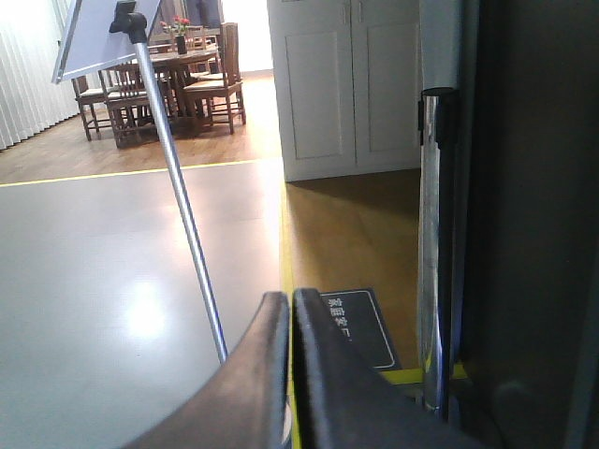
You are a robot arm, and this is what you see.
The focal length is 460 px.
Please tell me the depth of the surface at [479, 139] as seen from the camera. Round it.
about 1.1 metres
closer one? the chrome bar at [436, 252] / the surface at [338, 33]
the chrome bar at [436, 252]
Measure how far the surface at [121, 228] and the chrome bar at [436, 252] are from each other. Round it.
about 2.3 metres
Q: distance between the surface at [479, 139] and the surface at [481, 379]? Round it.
about 0.6 metres
